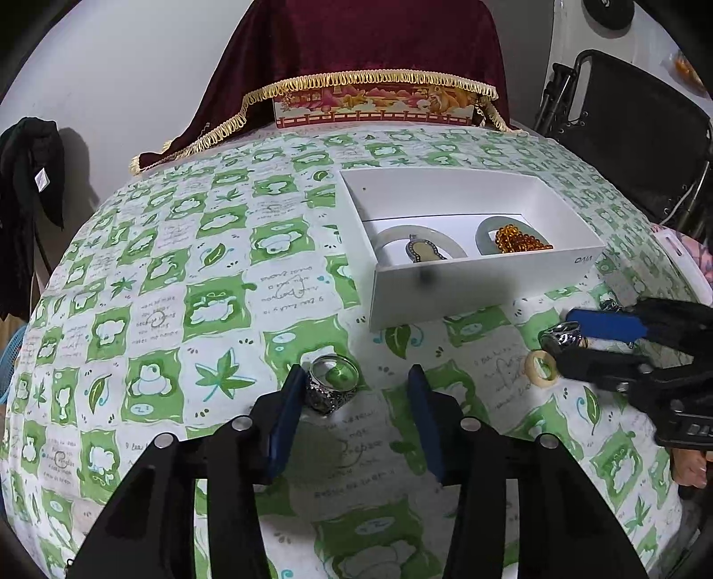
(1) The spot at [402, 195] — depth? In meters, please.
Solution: 0.187 meters
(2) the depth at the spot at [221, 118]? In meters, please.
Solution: 0.346 meters
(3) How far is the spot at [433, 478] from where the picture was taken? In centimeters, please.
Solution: 9.6 centimeters
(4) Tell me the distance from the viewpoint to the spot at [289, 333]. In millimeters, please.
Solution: 137 millimeters
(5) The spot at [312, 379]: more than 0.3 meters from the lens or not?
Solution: nope
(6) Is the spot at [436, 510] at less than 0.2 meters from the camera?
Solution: yep
